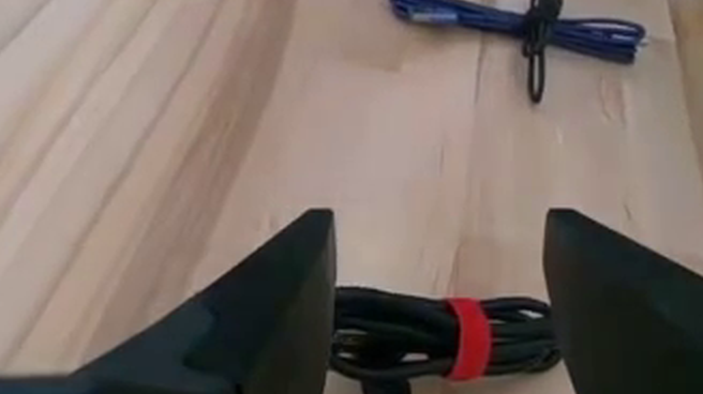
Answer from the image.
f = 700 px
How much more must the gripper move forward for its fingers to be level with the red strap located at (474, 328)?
Roughly 0.12 meters.
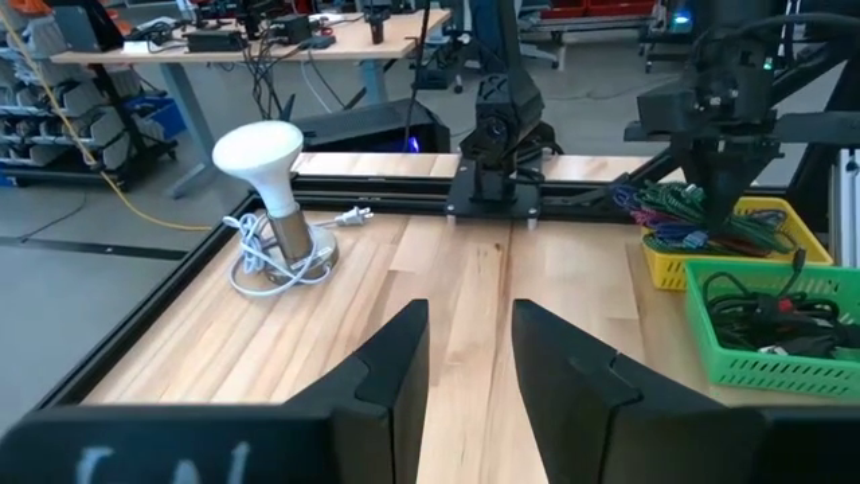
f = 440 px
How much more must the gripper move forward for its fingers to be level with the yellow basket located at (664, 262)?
Roughly 0.31 meters.
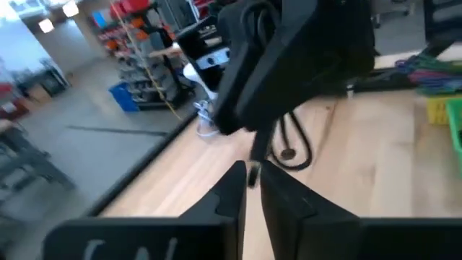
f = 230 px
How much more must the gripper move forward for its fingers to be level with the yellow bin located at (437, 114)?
Roughly 0.25 meters.
